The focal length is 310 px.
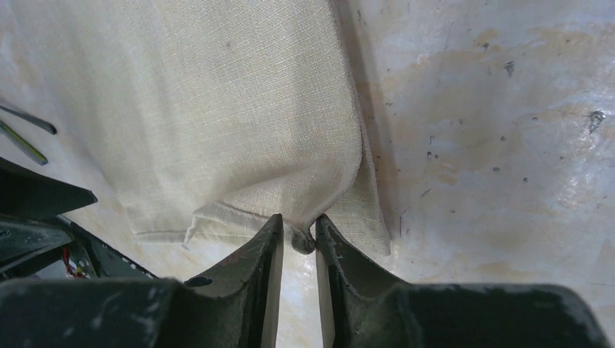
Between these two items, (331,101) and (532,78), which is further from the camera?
(331,101)

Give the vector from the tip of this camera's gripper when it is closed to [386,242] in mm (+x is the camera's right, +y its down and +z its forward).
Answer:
(42, 12, 5)

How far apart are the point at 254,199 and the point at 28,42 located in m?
0.269

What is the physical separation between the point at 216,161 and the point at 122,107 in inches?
3.88

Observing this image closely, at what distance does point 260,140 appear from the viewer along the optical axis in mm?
170

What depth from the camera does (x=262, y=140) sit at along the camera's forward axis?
169mm

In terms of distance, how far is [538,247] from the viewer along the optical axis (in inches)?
4.79

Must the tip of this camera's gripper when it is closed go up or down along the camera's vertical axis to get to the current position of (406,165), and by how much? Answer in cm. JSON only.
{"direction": "up", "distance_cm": 2.5}

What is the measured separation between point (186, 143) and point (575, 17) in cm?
19.8

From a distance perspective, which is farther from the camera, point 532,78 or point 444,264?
point 444,264

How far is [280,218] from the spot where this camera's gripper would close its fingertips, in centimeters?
1.7

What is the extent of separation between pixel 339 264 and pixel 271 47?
0.103 metres

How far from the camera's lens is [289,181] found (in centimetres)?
16.7

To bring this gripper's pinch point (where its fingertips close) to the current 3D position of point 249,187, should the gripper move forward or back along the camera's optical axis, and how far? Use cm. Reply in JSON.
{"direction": "forward", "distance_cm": 4.1}

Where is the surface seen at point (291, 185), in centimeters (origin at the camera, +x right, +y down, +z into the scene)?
(-0.9, 0.5, 16.7)

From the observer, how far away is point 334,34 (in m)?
0.125

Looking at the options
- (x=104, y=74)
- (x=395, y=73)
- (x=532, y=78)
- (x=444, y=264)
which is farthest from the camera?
(x=104, y=74)

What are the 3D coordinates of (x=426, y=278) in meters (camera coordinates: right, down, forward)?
(0.059, 0.051, 0.156)

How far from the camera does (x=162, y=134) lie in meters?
0.219

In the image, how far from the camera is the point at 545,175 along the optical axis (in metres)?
0.110

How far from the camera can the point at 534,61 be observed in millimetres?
99

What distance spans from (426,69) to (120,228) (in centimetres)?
35.9

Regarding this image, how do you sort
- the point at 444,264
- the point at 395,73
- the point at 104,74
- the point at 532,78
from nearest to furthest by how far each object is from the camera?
1. the point at 532,78
2. the point at 395,73
3. the point at 444,264
4. the point at 104,74

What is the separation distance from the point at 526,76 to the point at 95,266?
0.525m

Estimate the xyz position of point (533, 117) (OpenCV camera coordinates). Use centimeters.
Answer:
(7.6, -2.0, 10.5)

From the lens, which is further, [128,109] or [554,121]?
[128,109]

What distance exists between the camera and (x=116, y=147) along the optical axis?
263mm
